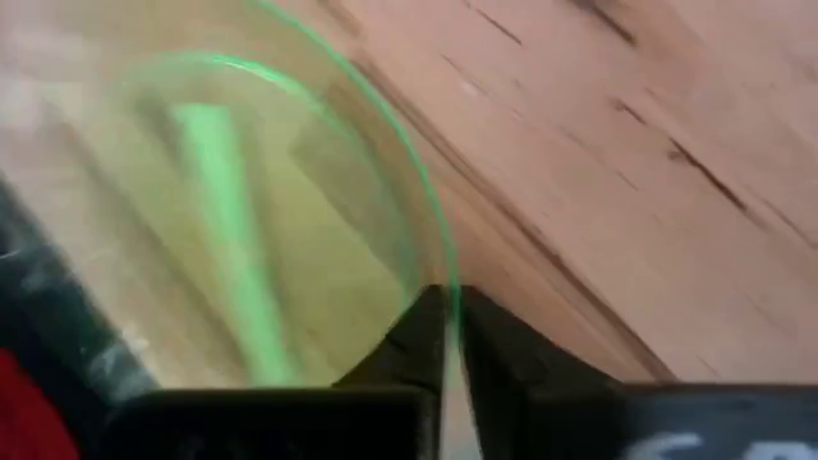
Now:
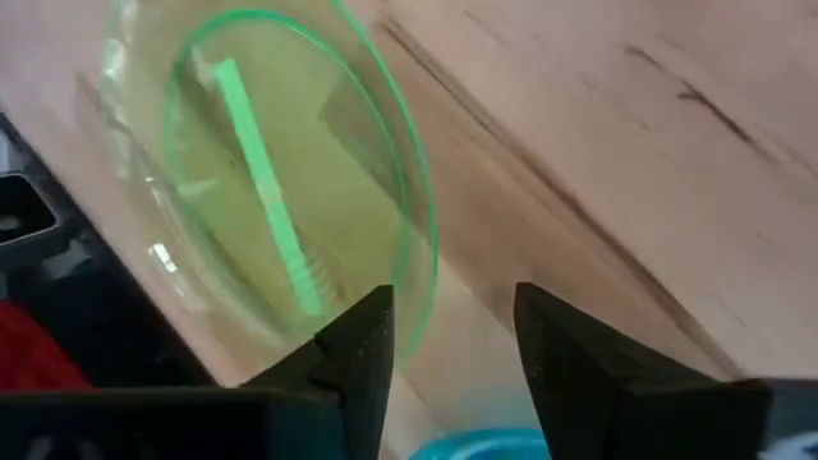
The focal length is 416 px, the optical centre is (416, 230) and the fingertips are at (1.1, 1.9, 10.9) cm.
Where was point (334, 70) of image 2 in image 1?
[303, 109]
